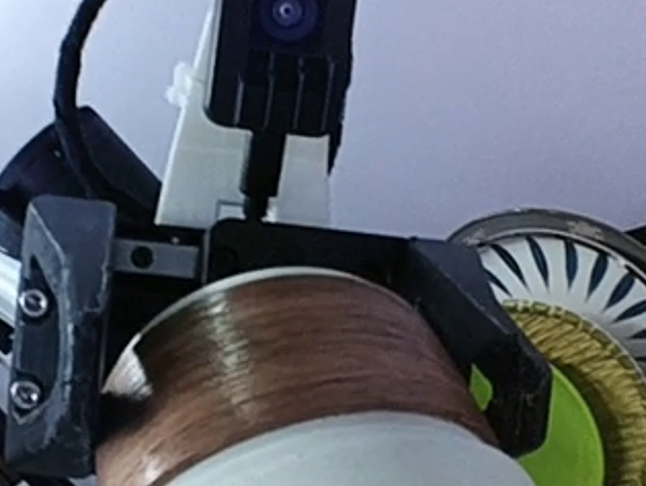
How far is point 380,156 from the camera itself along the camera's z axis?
0.687 meters

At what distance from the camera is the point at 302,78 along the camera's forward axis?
18.1 centimetres

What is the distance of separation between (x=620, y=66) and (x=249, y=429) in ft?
2.295

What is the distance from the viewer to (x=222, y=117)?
18.1 centimetres

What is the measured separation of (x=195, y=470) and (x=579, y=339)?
0.376 meters

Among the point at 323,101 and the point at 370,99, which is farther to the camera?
the point at 370,99

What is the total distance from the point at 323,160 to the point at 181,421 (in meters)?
0.115

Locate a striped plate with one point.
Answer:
[589,273]

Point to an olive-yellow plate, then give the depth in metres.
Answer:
[610,388], 0.406 metres

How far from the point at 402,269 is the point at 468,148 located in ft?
1.753

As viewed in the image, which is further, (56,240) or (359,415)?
(56,240)

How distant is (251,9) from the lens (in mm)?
173

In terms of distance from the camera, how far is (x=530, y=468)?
453 millimetres

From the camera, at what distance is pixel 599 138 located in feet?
2.268

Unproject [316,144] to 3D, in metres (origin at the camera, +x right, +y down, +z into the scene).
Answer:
(-0.002, -0.027, 0.191)

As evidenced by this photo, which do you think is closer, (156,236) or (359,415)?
(359,415)

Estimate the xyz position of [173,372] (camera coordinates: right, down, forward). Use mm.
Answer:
(-22, 19, 100)

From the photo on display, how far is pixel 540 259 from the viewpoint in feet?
1.477

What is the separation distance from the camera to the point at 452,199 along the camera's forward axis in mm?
702
